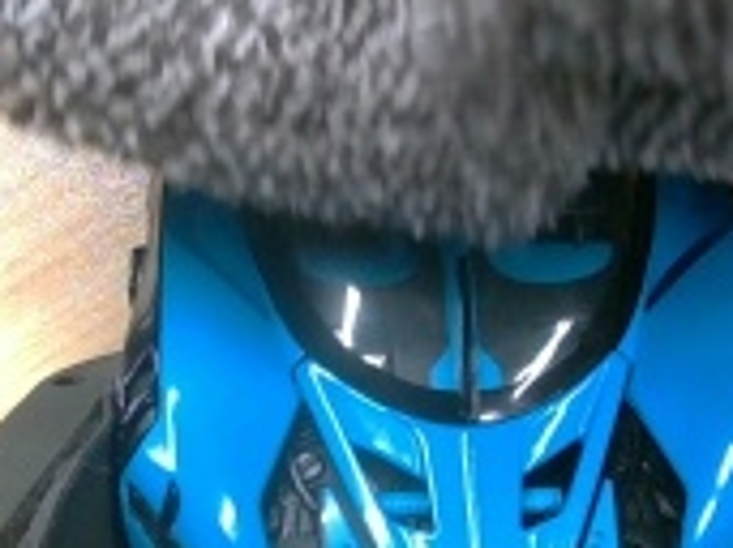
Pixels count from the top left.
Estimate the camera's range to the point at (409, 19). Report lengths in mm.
75 mm.

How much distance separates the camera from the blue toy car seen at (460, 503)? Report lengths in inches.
2.9 in.

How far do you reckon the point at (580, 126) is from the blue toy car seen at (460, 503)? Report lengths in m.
0.031 m.

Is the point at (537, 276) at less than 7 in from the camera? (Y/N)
Y.

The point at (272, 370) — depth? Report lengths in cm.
7.8 cm.

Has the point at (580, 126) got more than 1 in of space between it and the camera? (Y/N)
Y.

